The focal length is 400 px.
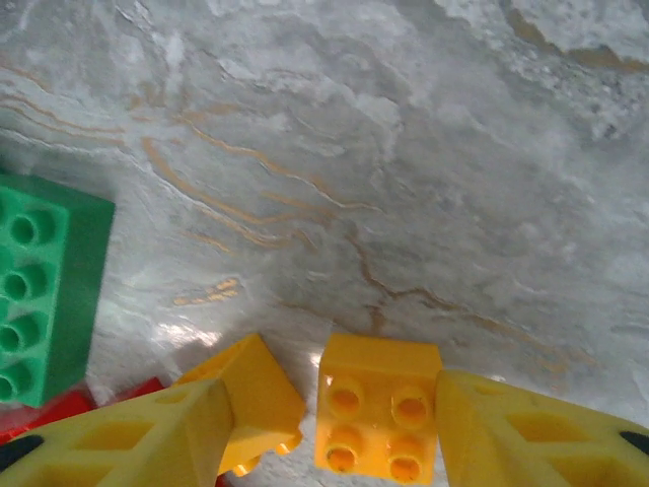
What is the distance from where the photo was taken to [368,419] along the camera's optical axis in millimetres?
100

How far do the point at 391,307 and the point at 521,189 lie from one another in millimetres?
47

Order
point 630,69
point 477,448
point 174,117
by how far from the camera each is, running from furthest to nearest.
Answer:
point 174,117
point 630,69
point 477,448

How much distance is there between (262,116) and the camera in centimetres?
11.1

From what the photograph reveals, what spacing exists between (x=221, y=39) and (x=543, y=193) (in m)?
0.096

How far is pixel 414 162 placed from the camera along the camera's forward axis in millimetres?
106

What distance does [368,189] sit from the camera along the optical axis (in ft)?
0.360

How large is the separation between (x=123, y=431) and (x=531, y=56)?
0.122m

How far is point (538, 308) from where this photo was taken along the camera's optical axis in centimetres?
10.8

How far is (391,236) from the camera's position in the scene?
111 millimetres

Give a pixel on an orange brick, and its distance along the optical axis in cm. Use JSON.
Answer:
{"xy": [377, 420], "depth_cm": 10.0}

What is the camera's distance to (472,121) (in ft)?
0.336

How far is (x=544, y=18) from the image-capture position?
9.6 centimetres

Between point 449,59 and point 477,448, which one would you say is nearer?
point 477,448

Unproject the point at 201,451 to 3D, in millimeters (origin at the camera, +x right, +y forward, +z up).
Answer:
(-24, 77, -41)

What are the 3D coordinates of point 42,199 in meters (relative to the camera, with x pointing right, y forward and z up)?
(-0.076, 0.106, 0.012)

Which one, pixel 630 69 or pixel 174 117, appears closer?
pixel 630 69

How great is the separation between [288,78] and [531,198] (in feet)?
0.238
